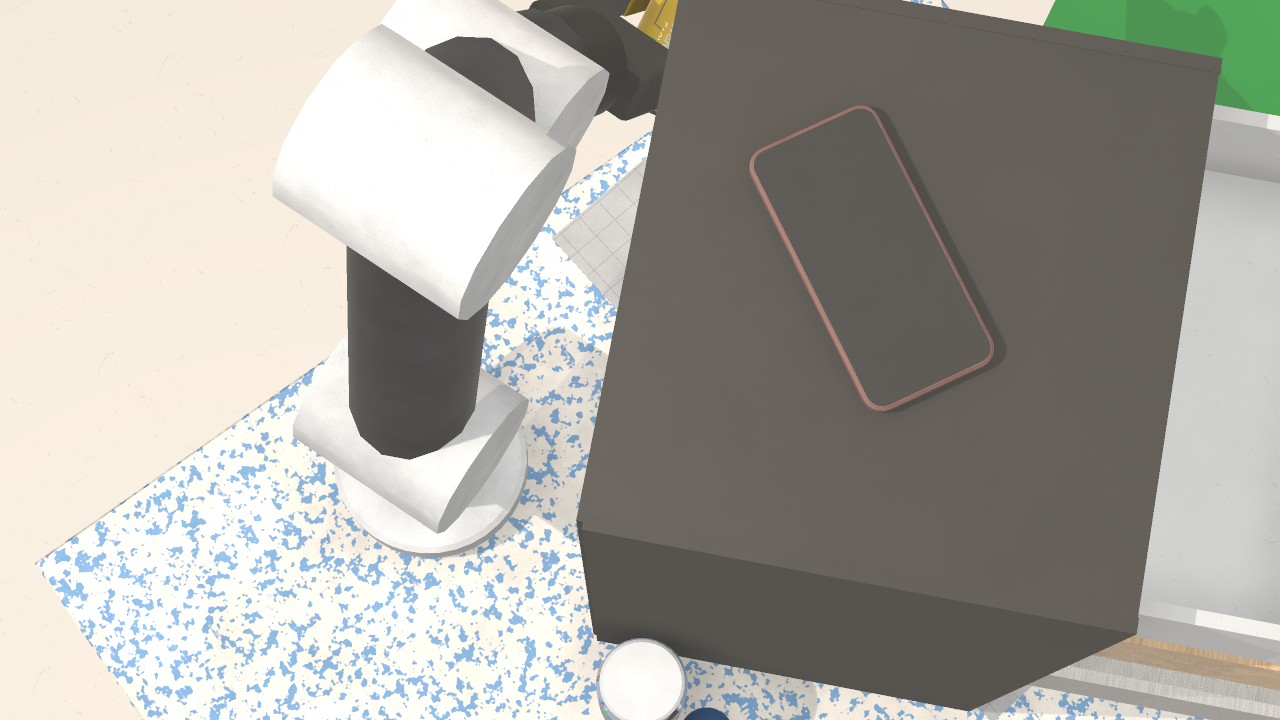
line length the spot at 1056,701 to the phone located at 871,259: 0.68 meters
camera distance the spot at 1225,85 minus the jar located at 641,682: 0.65 meters
the spot at 1217,690 distance to camera: 1.71 meters
farther-by the spot at 1056,701 vs the phone located at 871,259: 0.58 meters
the spot at 344,474/the spot at 68,311 farther from lens: the spot at 68,311
dist the jar located at 641,682 to the spot at 344,474: 0.30 meters
nearer to lens (the spot at 763,498 / the spot at 521,496): the spot at 763,498
measured distance the spot at 1217,690 to the spot at 1225,85: 0.81 meters
